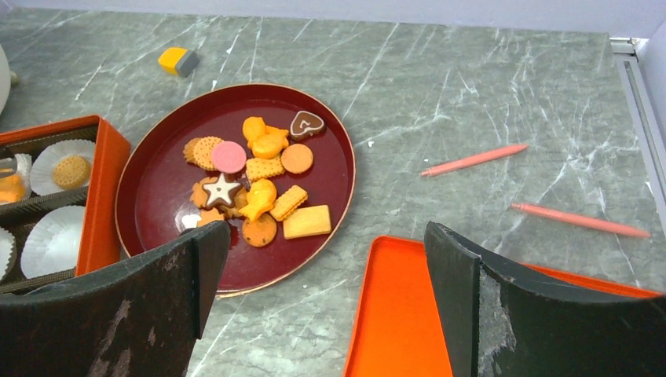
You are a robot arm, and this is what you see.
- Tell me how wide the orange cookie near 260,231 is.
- 4.1 cm
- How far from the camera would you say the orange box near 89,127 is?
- 45.4 cm
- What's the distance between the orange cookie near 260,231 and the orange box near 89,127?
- 28.3 cm
